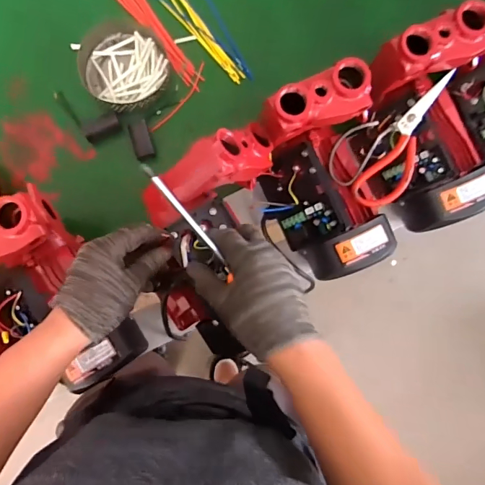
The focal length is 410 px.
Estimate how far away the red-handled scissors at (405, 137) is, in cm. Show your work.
Edges: (455, 70), (361, 204)
Actual span across the view ≈ 21.2 cm
Span in the image = √((455 − 361)² + (204 − 70)²) = 164 px
Distance = focal length × actual span ÷ span in the image = 410 × 21.2 ÷ 164 = 53.0 cm
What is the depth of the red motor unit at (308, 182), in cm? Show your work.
Edges: (308, 78), (338, 278)
Actual span across the view ≈ 26.7 cm
Span in the image = √((338 − 308)² + (278 − 78)²) = 202 px
Distance = focal length × actual span ÷ span in the image = 410 × 26.7 ÷ 202 = 54.2 cm
